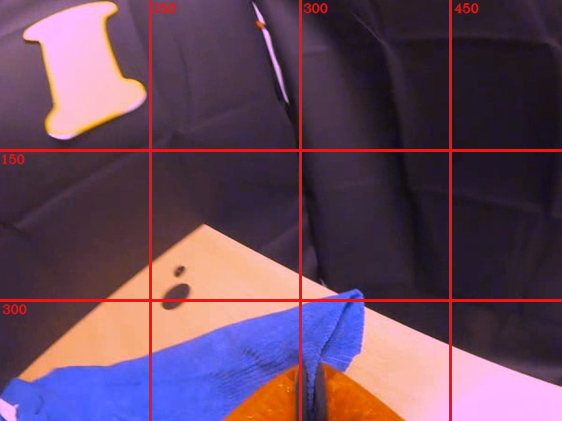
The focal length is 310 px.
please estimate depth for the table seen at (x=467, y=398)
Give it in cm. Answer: ~16.3 cm
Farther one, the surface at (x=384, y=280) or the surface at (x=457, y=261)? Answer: the surface at (x=384, y=280)
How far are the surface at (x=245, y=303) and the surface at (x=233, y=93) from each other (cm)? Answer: ~46.9 cm
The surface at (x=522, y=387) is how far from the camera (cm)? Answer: ~14.5 cm
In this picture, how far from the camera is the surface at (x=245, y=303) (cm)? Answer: ~36.2 cm
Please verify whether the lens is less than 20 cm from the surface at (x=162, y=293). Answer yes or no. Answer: no
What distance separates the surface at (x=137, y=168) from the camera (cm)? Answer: ~48.0 cm
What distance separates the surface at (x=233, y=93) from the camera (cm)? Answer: ~57.5 cm
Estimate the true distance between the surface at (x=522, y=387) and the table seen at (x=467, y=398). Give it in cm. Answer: ~5.5 cm
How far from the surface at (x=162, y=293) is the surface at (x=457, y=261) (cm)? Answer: ~63.6 cm
